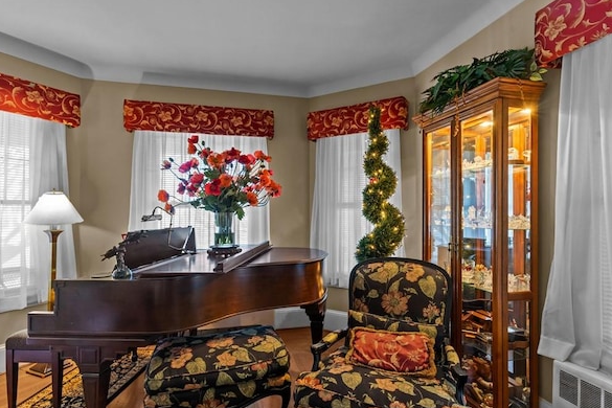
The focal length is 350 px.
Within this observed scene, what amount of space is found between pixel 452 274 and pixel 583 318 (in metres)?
0.73

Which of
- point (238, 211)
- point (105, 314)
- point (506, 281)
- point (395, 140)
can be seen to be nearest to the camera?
point (105, 314)

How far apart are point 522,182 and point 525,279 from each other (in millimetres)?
595

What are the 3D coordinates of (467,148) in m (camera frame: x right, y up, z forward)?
(1.07, 0.37, 2.33)

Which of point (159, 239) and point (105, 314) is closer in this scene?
point (105, 314)

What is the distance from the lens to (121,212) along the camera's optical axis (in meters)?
3.63

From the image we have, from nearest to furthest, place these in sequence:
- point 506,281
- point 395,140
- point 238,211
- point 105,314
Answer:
point 105,314
point 506,281
point 238,211
point 395,140

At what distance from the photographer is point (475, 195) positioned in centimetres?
230

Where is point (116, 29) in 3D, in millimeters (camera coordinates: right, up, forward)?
(-1519, 1398, 2828)

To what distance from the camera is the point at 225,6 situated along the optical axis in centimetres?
252

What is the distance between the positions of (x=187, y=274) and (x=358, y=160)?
8.14 feet

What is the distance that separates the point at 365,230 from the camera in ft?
12.4

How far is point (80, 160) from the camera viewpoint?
3541mm

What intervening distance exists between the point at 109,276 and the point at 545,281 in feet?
8.24

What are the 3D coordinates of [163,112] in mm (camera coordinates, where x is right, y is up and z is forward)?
(-1481, 953, 3657)

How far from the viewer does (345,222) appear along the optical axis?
389cm

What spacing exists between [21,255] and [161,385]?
2.22 m

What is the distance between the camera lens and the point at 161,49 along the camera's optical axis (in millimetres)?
3176

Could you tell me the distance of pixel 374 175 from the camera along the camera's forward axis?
304 centimetres

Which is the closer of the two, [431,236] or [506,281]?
[506,281]

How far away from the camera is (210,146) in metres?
3.87

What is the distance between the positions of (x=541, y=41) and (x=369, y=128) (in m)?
1.37

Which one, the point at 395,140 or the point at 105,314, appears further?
the point at 395,140
